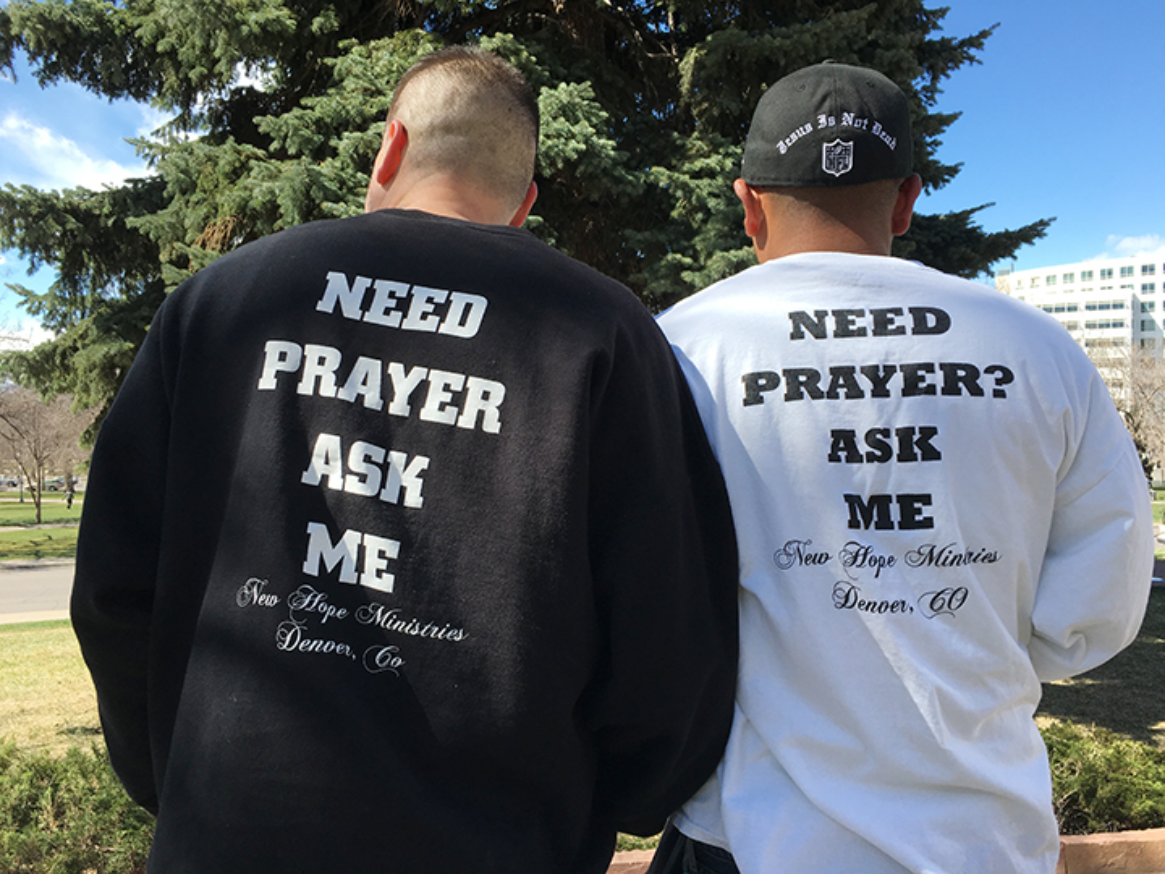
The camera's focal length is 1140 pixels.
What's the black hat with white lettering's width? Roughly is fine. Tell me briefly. Around 0.2 m across.
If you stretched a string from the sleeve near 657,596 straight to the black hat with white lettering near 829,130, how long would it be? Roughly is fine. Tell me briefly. They're about 0.6 m apart.
